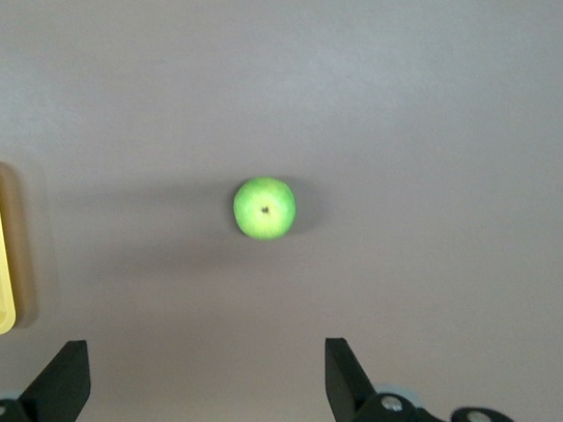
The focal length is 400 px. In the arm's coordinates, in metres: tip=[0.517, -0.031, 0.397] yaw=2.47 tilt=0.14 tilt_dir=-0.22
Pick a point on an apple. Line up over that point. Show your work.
Apple: pixel (264, 201)
Where the gripper would land: (256, 202)
Error right in the image ≈ 0.011 m
Error up in the image ≈ 0.001 m
Image right, in the arm's axes = (cos(yaw), sin(yaw)) = (cos(2.47), sin(2.47)) = (-0.783, 0.622)
Image up, in the arm's axes = (-sin(yaw), cos(yaw)) = (-0.622, -0.783)
Move = error right × image right + error up × image up = 0.011 × (-0.783, 0.622) + 0.001 × (-0.622, -0.783) = (-0.009, 0.006) m
Target = tip + move = (0.517, -0.031) + (-0.009, 0.006) = (0.508, -0.025) m
Length of the move = √((-0.009)² + 0.006²) = 0.011 m
Lined up to begin with (within 0.02 m)? 0.011 < 0.02, so yes
